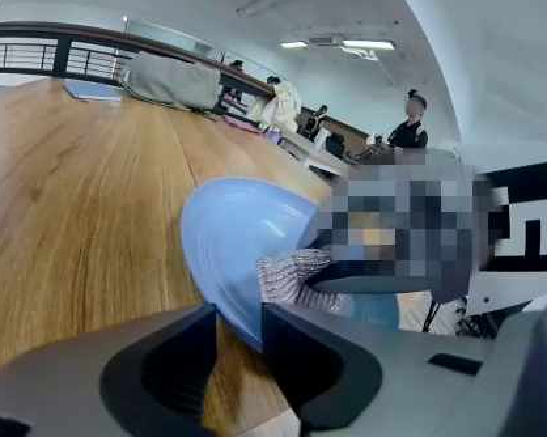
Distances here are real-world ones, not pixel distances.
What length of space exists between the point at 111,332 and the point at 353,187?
16.6 centimetres

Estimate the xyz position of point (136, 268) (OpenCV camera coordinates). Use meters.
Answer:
(-0.101, 0.040, 0.125)

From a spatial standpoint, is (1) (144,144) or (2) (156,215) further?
(1) (144,144)

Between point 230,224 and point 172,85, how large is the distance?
2.150ft

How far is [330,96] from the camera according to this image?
14.381 feet

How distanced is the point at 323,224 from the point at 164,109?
2.144ft

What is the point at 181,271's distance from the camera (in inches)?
5.74

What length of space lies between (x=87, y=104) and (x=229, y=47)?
5715mm

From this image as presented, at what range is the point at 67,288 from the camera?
0.272 feet

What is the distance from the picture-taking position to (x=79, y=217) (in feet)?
0.401

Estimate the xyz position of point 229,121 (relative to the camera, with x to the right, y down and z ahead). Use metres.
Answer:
(-0.184, -0.430, 0.790)

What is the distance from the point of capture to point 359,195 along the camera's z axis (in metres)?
0.142

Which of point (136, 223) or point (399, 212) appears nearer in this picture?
point (399, 212)

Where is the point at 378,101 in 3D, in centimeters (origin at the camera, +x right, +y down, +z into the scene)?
(236.4, -247.9, 371.4)

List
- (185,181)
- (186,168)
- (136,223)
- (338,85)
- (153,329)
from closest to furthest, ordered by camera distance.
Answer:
1. (153,329)
2. (136,223)
3. (185,181)
4. (186,168)
5. (338,85)

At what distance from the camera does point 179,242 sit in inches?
6.61

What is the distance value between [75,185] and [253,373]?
23.8cm

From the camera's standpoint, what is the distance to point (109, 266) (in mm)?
113

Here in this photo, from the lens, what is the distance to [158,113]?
47.0 cm

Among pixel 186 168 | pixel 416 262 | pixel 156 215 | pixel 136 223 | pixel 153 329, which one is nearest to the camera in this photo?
pixel 153 329

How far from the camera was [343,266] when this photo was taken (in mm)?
156

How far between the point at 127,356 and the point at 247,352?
0.311 feet

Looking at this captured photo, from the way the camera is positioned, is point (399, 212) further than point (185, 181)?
No
